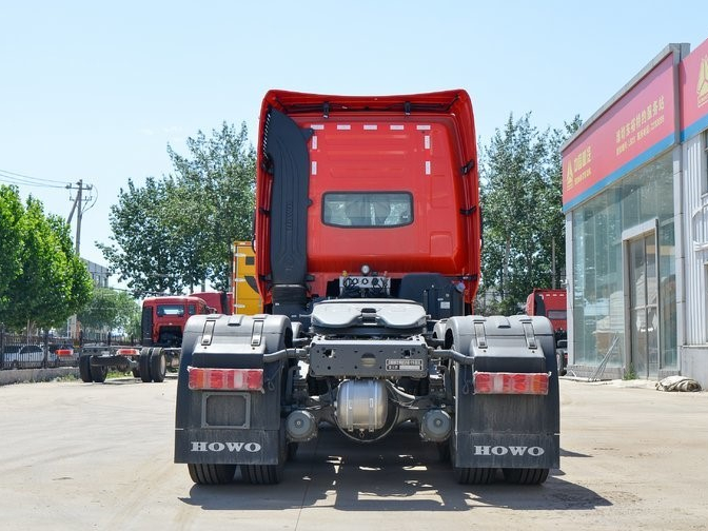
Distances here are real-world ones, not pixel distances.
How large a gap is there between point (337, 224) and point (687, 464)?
440 cm

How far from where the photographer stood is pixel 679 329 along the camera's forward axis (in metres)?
28.8

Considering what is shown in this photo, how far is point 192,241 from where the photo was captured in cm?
6629

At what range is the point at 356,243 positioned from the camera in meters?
11.0

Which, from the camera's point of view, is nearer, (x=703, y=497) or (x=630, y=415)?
(x=703, y=497)

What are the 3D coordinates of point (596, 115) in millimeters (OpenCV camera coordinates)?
(9001, -5565, 37059)

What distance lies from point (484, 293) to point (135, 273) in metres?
27.4

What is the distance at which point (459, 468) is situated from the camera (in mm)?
7875

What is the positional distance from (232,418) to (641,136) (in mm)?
26892

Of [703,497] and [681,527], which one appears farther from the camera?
[703,497]

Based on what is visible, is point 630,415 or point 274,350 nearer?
point 274,350

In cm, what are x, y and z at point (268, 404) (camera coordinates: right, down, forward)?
(-66, 106, 767)

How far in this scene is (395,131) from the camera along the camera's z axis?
1125cm

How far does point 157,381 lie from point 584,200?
58.1ft

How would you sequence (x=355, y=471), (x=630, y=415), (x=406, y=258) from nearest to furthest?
(x=355, y=471) < (x=406, y=258) < (x=630, y=415)

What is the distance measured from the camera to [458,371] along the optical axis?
7673mm

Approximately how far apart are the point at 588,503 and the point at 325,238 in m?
4.53

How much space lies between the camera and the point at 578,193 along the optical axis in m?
39.7

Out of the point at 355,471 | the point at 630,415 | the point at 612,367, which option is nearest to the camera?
the point at 355,471

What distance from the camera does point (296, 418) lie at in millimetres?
7777

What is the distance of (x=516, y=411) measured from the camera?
7.54 meters

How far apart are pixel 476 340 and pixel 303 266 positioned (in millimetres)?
3577

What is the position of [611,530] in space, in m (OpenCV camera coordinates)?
(1.68, 1.73, 6.51)
